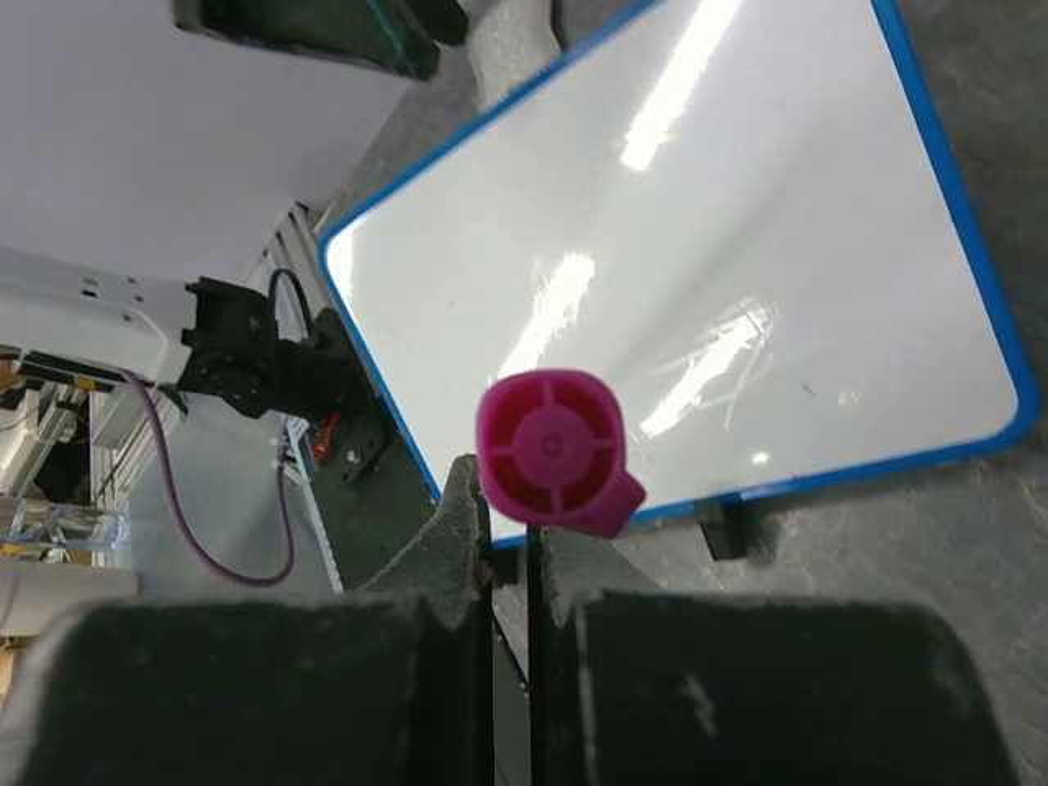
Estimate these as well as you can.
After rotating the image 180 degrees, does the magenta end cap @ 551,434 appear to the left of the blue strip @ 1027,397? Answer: No
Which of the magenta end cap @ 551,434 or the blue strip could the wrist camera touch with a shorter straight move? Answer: The magenta end cap
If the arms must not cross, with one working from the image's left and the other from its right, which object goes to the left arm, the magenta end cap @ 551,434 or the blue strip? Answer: The magenta end cap
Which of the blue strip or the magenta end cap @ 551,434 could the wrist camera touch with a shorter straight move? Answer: The magenta end cap
